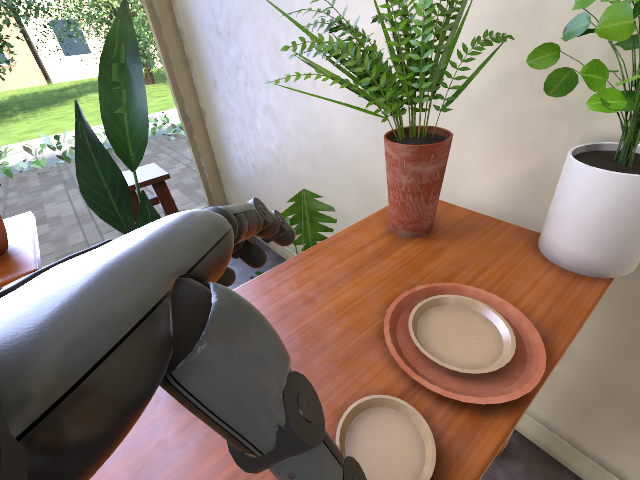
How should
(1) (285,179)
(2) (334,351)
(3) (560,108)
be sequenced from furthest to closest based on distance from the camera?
1. (1) (285,179)
2. (3) (560,108)
3. (2) (334,351)

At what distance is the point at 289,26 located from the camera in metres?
1.087

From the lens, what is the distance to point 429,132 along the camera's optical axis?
667 mm

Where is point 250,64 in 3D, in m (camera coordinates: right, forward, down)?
(-0.293, 1.365, -0.740)

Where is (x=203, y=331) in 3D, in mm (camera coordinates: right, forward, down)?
(-29, 79, 22)

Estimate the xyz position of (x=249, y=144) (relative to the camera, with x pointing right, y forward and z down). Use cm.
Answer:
(-36.7, 168.5, -49.7)

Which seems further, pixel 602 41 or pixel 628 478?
pixel 628 478

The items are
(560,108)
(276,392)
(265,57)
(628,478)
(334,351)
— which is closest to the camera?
(276,392)

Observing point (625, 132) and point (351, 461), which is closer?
point (351, 461)

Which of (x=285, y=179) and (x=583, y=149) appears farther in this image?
(x=285, y=179)

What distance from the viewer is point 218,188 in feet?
7.414

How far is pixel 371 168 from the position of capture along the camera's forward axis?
106.8 cm

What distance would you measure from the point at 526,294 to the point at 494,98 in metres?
0.425

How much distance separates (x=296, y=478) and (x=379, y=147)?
994mm

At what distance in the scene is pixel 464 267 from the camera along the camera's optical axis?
0.607 m

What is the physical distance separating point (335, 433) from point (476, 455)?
0.155 m

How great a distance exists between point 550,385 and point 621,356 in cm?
22.5

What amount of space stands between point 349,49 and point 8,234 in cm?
87.7

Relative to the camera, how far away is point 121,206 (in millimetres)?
385

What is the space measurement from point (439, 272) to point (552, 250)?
204mm

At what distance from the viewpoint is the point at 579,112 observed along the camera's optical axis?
0.593 m

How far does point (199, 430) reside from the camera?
40.2 cm

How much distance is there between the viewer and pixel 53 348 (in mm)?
52
